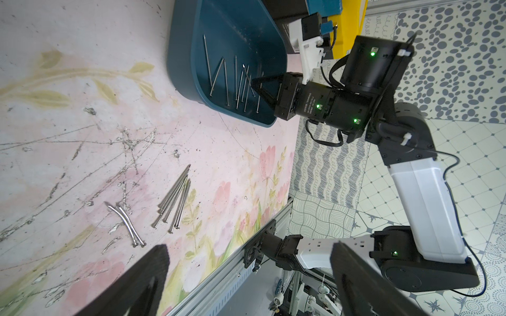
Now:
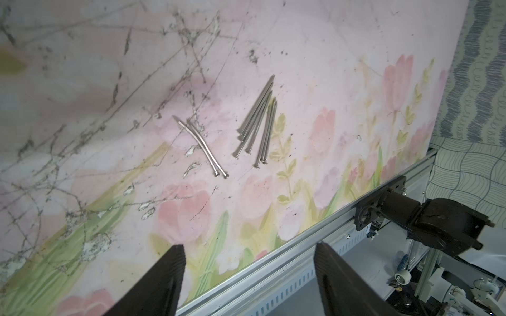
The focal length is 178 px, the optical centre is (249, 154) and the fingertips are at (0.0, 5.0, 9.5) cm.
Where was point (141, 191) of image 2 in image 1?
[54, 275]
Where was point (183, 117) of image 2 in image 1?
[113, 202]
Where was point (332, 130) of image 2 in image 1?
[228, 195]
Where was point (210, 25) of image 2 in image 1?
[147, 136]
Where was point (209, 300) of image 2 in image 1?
out of view
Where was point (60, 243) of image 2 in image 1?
out of view
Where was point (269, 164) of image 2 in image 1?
[181, 228]
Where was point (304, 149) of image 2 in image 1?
[208, 212]
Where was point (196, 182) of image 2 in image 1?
[114, 255]
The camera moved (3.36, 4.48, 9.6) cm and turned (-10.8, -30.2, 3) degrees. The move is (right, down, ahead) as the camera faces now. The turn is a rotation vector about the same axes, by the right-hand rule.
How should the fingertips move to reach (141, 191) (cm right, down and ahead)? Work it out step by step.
Same point in image 1: (54, 275)
Lens distortion: small
Without the rotation = (54, 275) rotated by (10.8, 30.2, -3) degrees = (204, 210)
Parallax in x = 204 - 141 = 63 px
Pixels from centre = 204 - 249 = -45 px
Depth = (focal length * move right - pixels from centre * move ahead) / parallax = (178 * 3.36 - (-45) * 9.6) / 63 = (598.08 - (-432)) / 63 = 1030.08 / 63 = 16.4 cm
Right of the camera: about -10.0 cm
Down from the camera: about 3.2 cm
From the fingertips = (right, down, depth) - fingertips = (-10.0, 3.2, 16.4) - (0.0, 5.0, 9.5) = (-10.0, -1.8, 6.9) cm
Between the fingers? no
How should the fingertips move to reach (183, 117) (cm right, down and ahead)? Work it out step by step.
Same point in image 1: (113, 202)
Lens distortion: small
Without the rotation = (113, 202) rotated by (10.8, 30.2, -3) degrees = (230, 164)
Parallax in x = 230 - 183 = 47 px
Pixels from centre = 230 - 249 = -19 px
Depth = (focal length * move right - pixels from centre * move ahead) / parallax = (178 * 3.36 - (-19) * 9.6) / 47 = (598.08 - (-182.4)) / 47 = 780.48 / 47 = 16.6 cm
Right of the camera: about -6.2 cm
Down from the camera: about -3.2 cm
From the fingertips = (right, down, depth) - fingertips = (-6.2, -3.2, 16.6) - (0.0, 5.0, 9.5) = (-6.2, -8.2, 7.1) cm
Between the fingers? no
